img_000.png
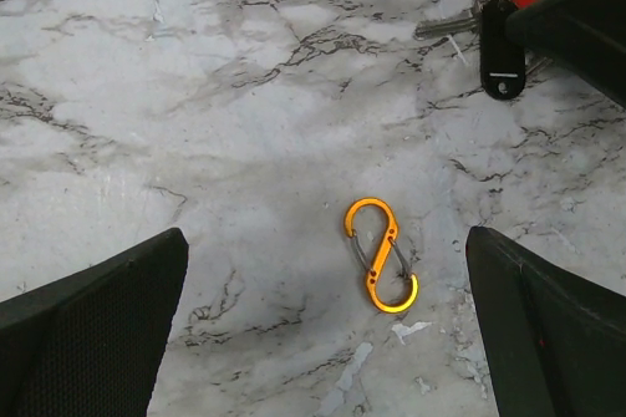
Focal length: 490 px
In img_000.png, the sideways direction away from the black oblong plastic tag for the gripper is left.
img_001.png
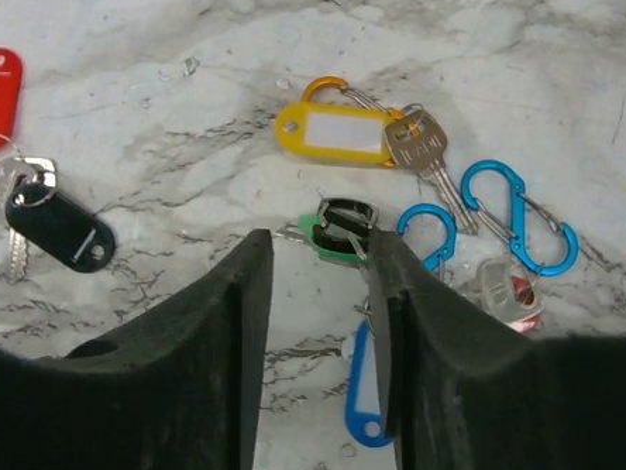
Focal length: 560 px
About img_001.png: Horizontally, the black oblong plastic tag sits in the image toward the left.
